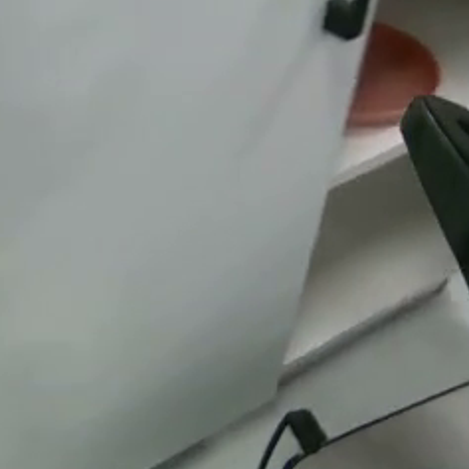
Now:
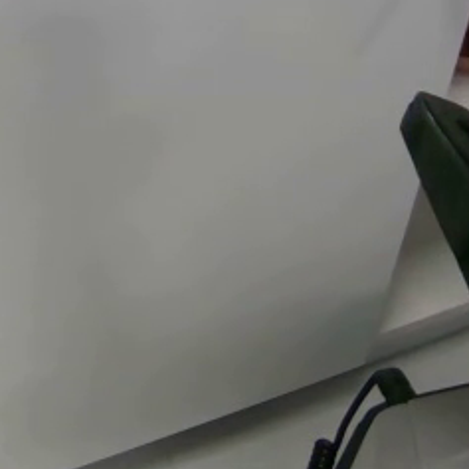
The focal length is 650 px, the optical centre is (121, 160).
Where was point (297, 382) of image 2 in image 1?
[213, 428]
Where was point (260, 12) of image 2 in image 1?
[154, 128]
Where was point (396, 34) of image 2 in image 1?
[286, 122]
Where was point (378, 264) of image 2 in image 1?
[281, 314]
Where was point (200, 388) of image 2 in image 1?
[121, 458]
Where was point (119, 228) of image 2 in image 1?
[27, 344]
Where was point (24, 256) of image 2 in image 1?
out of view
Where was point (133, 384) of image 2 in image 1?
out of view
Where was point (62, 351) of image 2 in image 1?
out of view
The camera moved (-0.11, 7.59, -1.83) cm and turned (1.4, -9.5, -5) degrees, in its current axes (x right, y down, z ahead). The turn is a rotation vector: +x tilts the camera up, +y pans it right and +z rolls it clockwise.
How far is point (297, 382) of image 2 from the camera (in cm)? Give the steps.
Match in image 1: (213, 428)
Lens distortion: small
Corrected for the turn = (213, 428) rotated by (-1.4, 9.5, 5) degrees = (302, 469)
Disparity in y = 469 − 382 = 87 px
Pixels from centre = 469 − 160 = 309 px
Depth = (focal length × move down − pixels from centre × move ahead) / disparity = (650 × 7.59 − 309 × (-1.83)) / 87 = (4933.5 − (-565.47)) / 87 = 5498.97 / 87 = 63.2 cm
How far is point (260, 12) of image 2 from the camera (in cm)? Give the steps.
Match in image 1: (154, 128)
Lens distortion: small
Corrected for the turn = (154, 128) rotated by (-1.4, 9.5, 5) degrees = (266, 151)
Disparity in y = 151 − 12 = 139 px
Pixels from centre = 151 − 160 = -9 px
Depth = (focal length × move down − pixels from centre × move ahead) / disparity = (650 × 7.59 − (-9) × (-1.83)) / 139 = (4933.5 − 16.47) / 139 = 4917.03 / 139 = 35.4 cm
